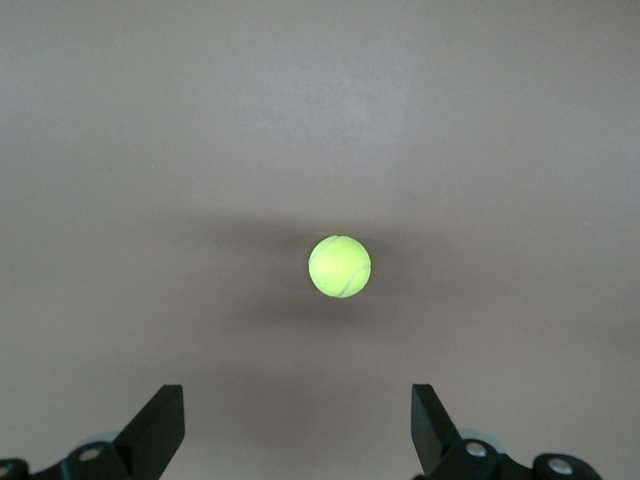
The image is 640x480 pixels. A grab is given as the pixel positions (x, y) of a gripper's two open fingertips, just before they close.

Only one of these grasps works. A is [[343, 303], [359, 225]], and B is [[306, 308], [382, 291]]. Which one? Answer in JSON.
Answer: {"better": "A", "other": "slips"}

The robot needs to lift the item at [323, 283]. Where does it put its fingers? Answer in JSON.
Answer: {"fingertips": [[300, 269], [378, 258]]}

